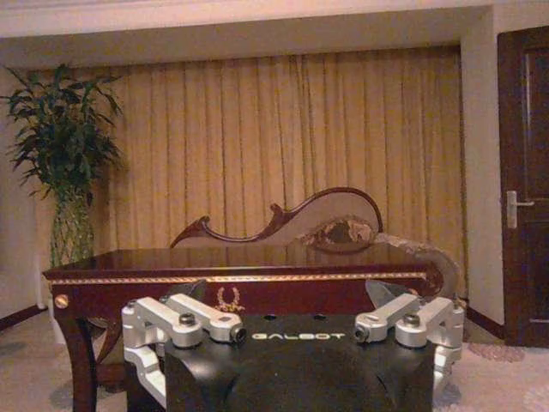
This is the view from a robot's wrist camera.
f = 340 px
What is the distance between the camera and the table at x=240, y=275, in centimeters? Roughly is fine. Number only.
101

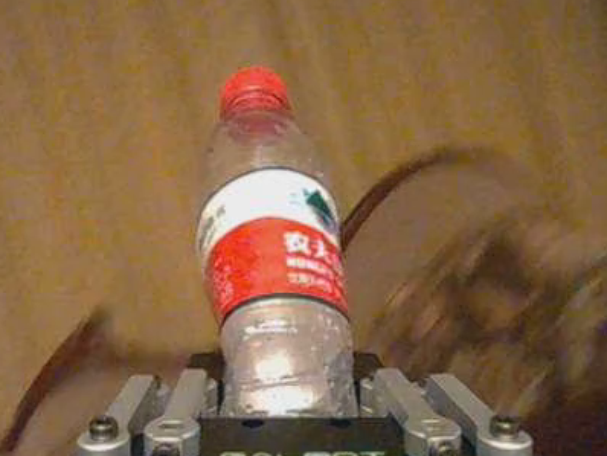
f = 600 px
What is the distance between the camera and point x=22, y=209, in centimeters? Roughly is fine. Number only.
150

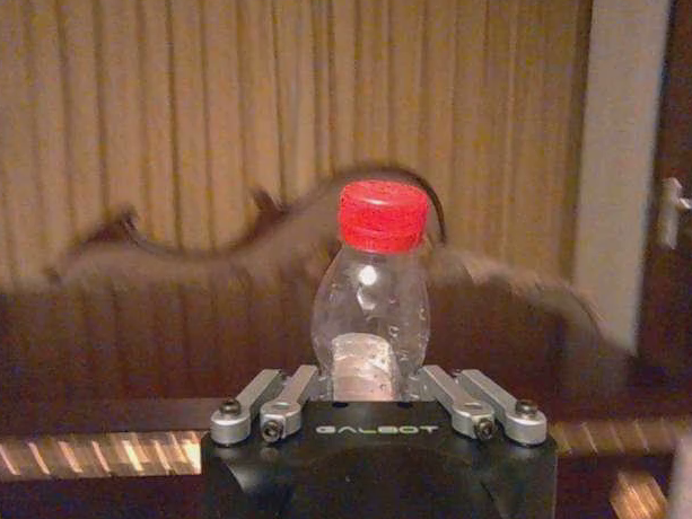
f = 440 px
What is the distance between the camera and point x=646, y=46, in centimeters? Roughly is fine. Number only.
172

